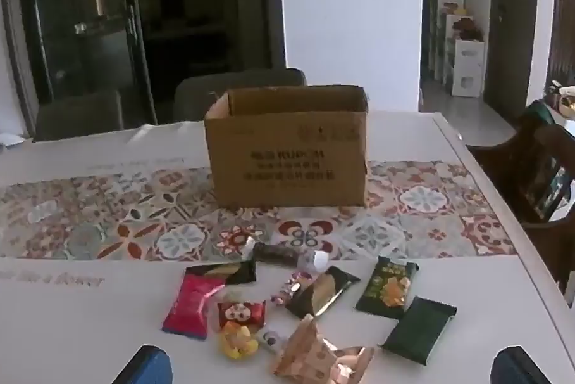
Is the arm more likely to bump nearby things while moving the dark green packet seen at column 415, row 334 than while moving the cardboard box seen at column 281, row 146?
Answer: no
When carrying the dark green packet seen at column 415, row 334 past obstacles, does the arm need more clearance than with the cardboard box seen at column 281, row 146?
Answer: no
